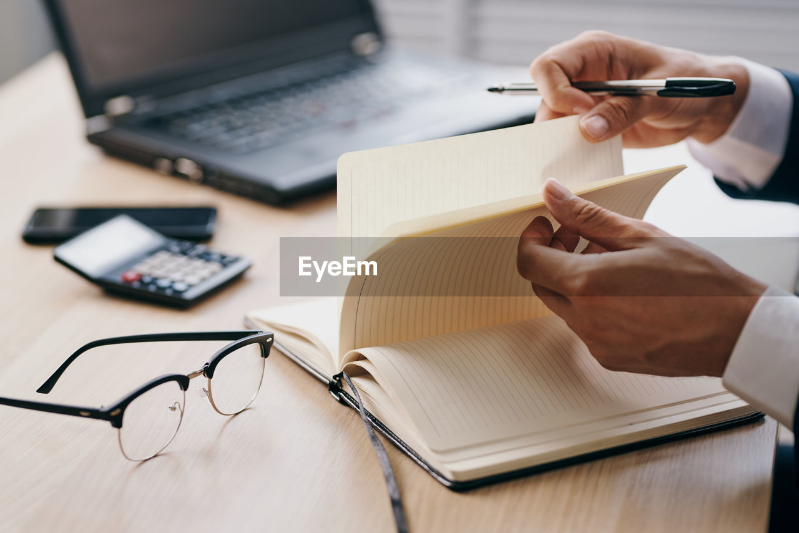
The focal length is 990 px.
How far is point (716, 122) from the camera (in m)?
0.706
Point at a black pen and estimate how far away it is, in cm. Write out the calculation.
Location: (639, 87)
Endpoints: (488, 90), (733, 87)
Size in pixels = sqrt((733 - 488)**2 + (90 - 87)**2) = 245 px
True size ~ 14.4 cm
Distance from the camera = focal length * true size / size in pixels = 990 * 14.4 / 245 = 58.2 cm
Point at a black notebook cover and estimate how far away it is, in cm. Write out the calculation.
Location: (505, 476)
Endpoints: (245, 321), (761, 416)
Size in pixels = sqrt((761 - 245)**2 + (416 - 321)**2) = 525 px
True size ~ 24.8 cm
Distance from the camera = focal length * true size / size in pixels = 990 * 24.8 / 525 = 46.8 cm
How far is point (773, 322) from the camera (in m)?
0.467
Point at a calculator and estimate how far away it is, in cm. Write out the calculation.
Location: (148, 263)
Endpoints: (55, 248), (239, 276)
Size in pixels = sqrt((239 - 55)**2 + (276 - 248)**2) = 186 px
True size ~ 11.5 cm
Distance from the camera = focal length * true size / size in pixels = 990 * 11.5 / 186 = 61.2 cm
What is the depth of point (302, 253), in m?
0.658
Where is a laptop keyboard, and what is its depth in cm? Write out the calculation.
Location: (303, 107)
Endpoints: (159, 126), (454, 73)
Size in pixels = sqrt((454 - 159)**2 + (126 - 73)**2) = 300 px
True size ~ 24.4 cm
Distance from the camera = focal length * true size / size in pixels = 990 * 24.4 / 300 = 80.5 cm
